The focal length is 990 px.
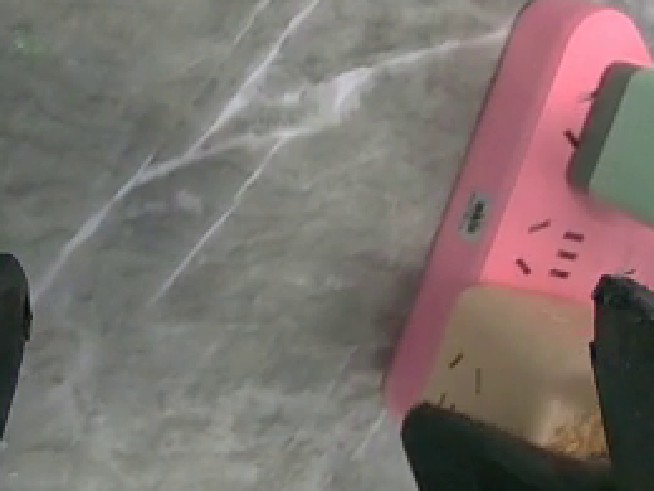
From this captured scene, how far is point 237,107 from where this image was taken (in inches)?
10.41

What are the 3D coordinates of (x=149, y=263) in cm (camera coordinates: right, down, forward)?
(-4.8, 0.4, 26.9)

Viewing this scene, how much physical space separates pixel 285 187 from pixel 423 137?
0.05 m

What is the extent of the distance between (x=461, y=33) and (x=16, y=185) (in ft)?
0.46

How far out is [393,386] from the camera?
332mm

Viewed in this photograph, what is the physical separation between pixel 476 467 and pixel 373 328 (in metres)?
0.10

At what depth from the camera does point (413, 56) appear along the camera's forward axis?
0.952ft

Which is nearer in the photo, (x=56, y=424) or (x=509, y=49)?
(x=56, y=424)

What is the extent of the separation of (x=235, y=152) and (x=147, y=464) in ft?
0.32

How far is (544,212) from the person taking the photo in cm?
29.9

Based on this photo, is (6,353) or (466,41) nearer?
(6,353)

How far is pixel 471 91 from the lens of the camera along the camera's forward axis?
307 mm

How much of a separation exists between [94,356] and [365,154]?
0.318ft

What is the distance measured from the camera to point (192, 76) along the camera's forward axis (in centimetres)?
25.4

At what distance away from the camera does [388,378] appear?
33.4cm

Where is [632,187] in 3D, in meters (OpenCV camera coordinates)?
(0.084, -0.016, 0.269)

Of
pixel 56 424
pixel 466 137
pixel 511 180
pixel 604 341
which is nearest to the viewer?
pixel 604 341

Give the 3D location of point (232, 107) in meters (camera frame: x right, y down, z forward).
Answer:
(-0.025, -0.037, 0.264)

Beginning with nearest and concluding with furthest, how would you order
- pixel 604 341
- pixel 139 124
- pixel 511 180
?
1. pixel 604 341
2. pixel 139 124
3. pixel 511 180

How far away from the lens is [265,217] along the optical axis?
0.931ft

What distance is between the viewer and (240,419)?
308 millimetres
